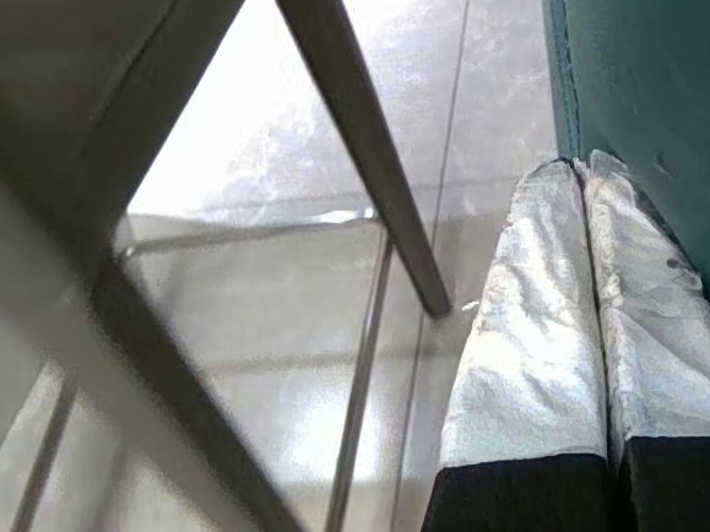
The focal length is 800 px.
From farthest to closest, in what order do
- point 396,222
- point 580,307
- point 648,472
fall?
point 396,222
point 580,307
point 648,472

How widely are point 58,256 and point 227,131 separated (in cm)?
115.5

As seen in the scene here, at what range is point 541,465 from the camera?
3.11 inches

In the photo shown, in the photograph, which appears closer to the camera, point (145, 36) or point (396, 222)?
point (145, 36)

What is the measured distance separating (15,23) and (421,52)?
1.097 meters

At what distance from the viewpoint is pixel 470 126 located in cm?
129.7

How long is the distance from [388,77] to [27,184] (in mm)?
1182

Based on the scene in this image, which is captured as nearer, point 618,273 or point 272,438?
point 618,273

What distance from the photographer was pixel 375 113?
0.785 metres

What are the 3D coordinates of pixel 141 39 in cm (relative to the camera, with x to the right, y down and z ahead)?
(-10.4, -11.4, 42.2)

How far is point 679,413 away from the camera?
8.0cm

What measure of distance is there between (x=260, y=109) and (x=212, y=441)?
1.107m

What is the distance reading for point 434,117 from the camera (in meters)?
1.342

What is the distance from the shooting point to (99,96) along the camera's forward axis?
0.390 meters

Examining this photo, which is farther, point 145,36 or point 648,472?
point 145,36

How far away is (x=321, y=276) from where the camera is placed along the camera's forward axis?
45.25 inches

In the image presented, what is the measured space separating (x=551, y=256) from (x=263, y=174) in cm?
128.0

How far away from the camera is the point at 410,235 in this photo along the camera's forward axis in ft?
2.980

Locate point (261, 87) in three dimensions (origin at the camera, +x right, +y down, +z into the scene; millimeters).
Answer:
(-168, -340, 1556)

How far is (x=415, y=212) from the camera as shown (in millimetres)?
895

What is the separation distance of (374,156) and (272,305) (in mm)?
379

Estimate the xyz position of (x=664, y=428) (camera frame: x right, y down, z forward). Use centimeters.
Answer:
(3.2, 1.7, 7.9)

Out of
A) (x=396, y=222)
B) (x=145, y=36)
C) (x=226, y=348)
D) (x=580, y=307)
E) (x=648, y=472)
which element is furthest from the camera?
(x=226, y=348)
